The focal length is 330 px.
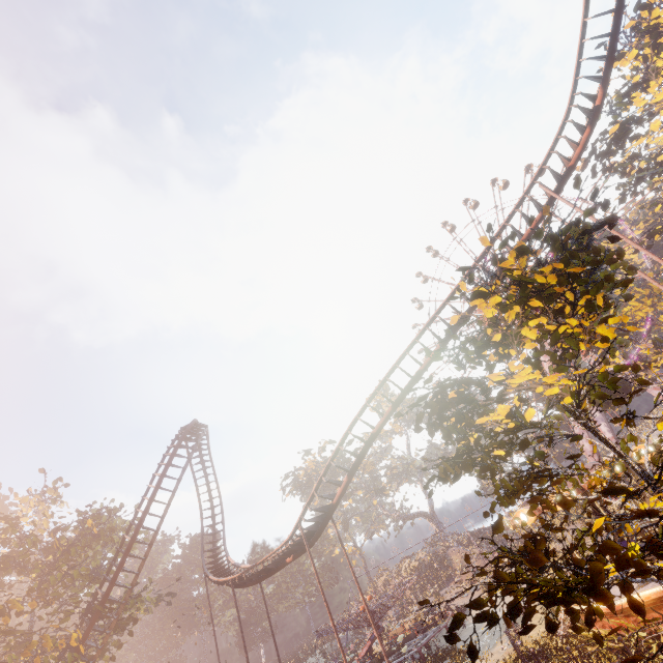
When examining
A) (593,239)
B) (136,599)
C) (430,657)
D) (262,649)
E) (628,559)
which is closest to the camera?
(628,559)

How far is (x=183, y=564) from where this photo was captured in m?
70.4

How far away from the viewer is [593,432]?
16.1ft

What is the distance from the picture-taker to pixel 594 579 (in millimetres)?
3197

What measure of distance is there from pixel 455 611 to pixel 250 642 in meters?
44.6

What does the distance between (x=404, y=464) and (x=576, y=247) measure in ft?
204

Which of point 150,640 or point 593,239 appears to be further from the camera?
point 150,640

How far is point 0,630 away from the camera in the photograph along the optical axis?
67.6 feet

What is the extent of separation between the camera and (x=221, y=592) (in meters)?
69.4

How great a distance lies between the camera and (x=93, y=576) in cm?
2475

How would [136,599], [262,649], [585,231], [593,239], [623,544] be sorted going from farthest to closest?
1. [262,649]
2. [136,599]
3. [623,544]
4. [593,239]
5. [585,231]

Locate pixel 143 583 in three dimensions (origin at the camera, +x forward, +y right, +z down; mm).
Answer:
(79250, -44950, 60304)

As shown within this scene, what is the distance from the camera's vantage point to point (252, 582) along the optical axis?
2398 centimetres

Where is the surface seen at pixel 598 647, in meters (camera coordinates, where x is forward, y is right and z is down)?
(12.54, 10.09, 11.97)

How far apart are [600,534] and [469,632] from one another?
25.1 m

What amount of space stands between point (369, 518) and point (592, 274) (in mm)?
86024

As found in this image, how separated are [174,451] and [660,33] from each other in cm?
5240

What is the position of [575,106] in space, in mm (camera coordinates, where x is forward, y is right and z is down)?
(17250, 12695, -11725)

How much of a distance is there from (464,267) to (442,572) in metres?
59.9

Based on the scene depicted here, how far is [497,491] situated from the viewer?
528 centimetres

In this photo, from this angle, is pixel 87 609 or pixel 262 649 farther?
pixel 262 649

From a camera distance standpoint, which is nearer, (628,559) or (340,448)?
(628,559)

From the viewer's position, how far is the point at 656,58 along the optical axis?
1131 inches
